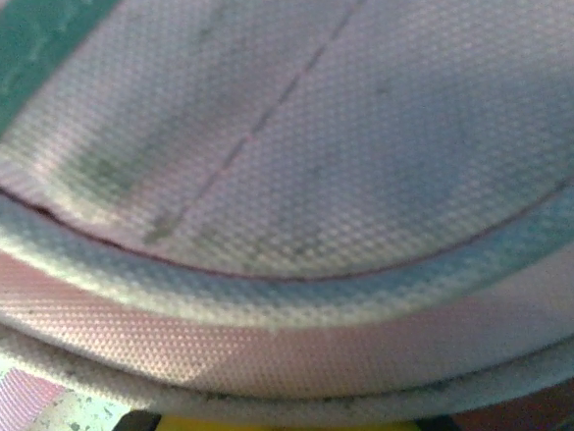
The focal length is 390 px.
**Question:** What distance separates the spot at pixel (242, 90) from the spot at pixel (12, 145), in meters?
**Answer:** About 0.037m

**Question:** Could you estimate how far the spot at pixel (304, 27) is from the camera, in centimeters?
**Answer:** About 6.1cm

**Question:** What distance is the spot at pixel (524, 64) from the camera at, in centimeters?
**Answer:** About 5.9cm

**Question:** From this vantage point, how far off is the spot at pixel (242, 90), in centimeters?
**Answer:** About 6.1cm

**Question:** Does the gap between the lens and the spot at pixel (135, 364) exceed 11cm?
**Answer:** No

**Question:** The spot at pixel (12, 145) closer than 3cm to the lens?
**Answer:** No

